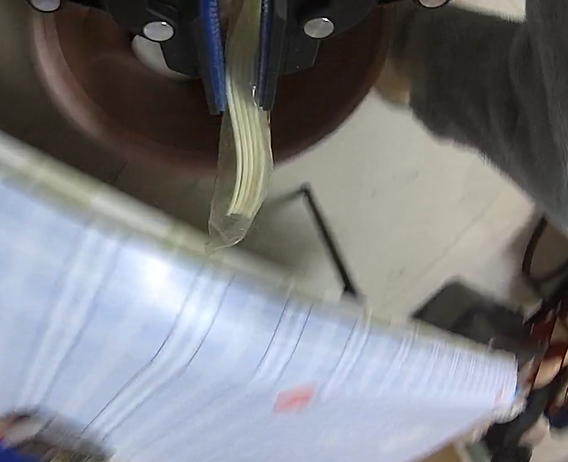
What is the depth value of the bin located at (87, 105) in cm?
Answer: 22.3 cm
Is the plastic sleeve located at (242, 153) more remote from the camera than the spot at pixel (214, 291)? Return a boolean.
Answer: false
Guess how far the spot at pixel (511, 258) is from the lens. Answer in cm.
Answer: 110.0 cm
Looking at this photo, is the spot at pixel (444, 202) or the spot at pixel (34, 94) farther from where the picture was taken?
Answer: the spot at pixel (444, 202)
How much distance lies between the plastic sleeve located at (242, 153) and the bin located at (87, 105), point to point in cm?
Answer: 16.9 cm
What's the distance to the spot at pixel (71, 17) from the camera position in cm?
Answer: 21.6 cm
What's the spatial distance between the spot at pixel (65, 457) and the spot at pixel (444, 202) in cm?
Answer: 87.5 cm
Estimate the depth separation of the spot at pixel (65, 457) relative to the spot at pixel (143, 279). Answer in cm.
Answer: 4.6 cm
